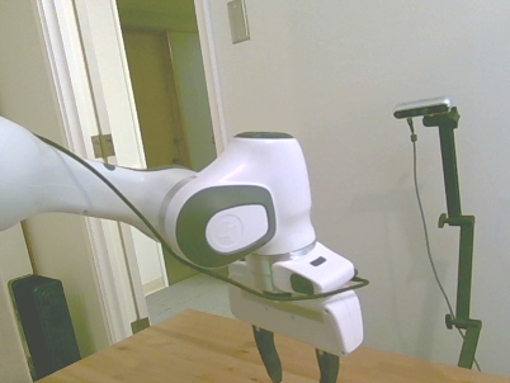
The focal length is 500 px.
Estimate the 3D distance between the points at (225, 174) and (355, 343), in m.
0.243
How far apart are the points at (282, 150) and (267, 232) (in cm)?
8.9
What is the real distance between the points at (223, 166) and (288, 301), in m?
0.187
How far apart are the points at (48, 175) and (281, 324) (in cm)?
32.0
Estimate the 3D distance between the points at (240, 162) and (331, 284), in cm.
16.4
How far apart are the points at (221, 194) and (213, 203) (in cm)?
1.3
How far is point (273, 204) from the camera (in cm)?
52.7
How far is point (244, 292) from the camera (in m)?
0.662
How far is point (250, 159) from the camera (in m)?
0.519
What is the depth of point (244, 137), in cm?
53.2
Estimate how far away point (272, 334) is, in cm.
68.0
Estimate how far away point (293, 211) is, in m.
0.546
